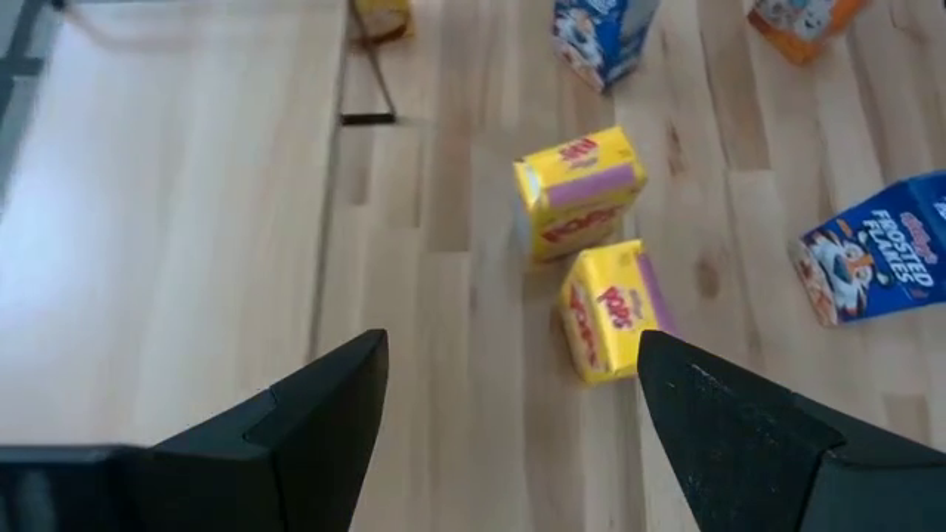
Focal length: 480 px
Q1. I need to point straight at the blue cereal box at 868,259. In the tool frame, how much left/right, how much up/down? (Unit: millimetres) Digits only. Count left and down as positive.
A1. -252, 46

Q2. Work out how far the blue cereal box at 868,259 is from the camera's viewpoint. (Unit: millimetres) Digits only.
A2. 318

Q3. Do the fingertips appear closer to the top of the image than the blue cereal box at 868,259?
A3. no

